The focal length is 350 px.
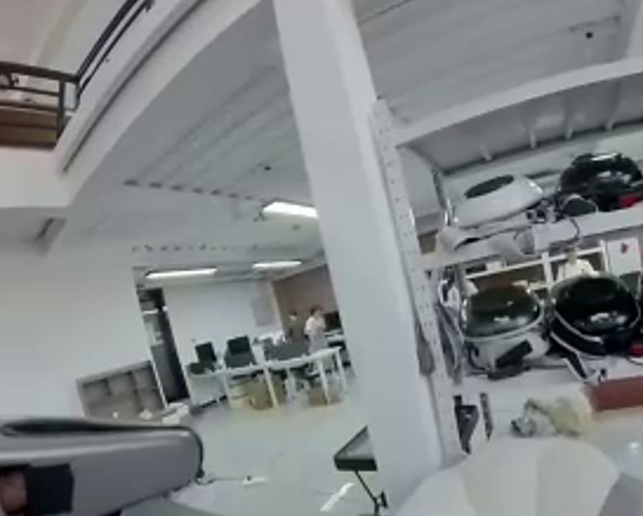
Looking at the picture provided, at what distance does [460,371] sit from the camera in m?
1.033

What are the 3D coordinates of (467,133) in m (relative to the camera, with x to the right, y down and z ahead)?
(0.488, -0.451, 1.184)

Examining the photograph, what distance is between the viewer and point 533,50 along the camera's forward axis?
83.98 inches

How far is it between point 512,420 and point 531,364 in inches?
25.54

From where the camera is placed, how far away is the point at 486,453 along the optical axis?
2.823 ft

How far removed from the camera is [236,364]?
16.673 ft

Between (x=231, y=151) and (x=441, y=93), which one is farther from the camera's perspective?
(x=231, y=151)

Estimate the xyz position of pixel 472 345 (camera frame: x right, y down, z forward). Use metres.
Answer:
(0.494, 0.274, 1.072)

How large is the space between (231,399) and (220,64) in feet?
16.074

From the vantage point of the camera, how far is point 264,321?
5.547 meters

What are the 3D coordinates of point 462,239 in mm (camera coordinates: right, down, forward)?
(387, -63, 950)

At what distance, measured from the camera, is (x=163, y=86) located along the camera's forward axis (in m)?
1.782

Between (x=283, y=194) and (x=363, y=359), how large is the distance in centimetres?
334.6

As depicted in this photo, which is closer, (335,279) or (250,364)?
(335,279)

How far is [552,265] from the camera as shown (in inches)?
183.21

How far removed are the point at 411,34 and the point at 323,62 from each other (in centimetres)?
120.8

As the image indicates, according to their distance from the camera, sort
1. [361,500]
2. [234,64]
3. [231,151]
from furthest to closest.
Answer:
1. [231,151]
2. [361,500]
3. [234,64]

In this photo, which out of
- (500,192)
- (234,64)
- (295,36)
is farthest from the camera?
(234,64)

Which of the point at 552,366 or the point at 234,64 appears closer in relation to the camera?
the point at 552,366

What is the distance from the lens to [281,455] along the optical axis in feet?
10.747

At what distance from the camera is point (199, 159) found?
309.7cm

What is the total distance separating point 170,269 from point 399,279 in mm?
4794

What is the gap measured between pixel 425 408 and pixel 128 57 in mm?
2289
